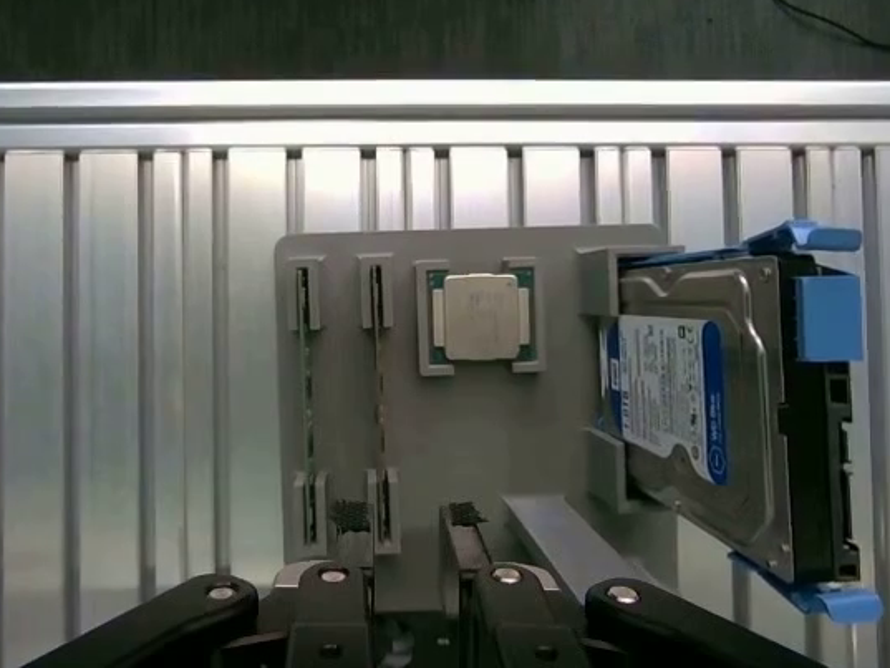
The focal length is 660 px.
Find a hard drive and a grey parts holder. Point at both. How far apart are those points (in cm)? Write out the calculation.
Hard drive: at (728, 418), depth: about 22.5 cm
Grey parts holder: at (481, 431), depth: about 34.1 cm
Gap across the image: about 7.4 cm
Depth gap = 34.1 - 22.5 = 11.6 cm
Distance = sqrt(gap across the image^2 + depth gap^2) = sqrt(7.4^2 + 11.6^2) = 13.8 cm
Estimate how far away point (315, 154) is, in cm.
35.3
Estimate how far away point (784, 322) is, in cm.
19.9
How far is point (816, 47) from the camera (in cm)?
126.0
